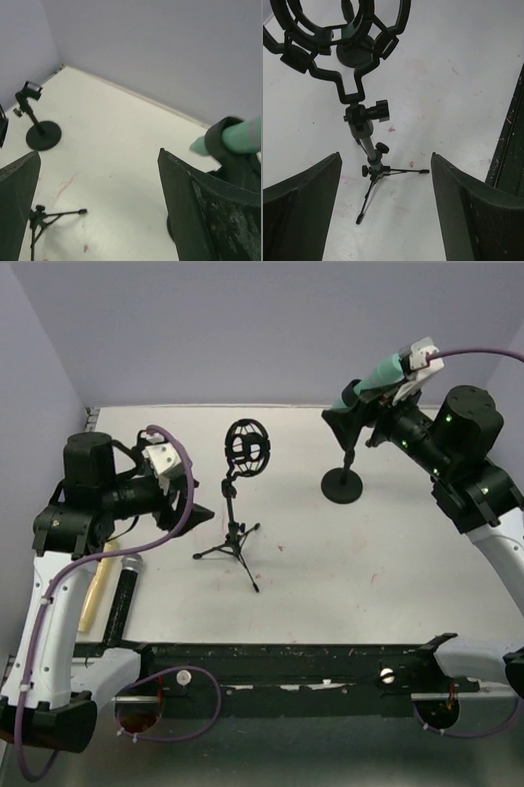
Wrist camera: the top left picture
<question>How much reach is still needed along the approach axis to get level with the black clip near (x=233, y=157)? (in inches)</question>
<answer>2.1in</answer>
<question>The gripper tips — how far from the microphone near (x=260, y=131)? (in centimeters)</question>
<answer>15.7cm</answer>
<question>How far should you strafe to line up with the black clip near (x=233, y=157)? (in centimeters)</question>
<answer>14.9cm to the right</answer>
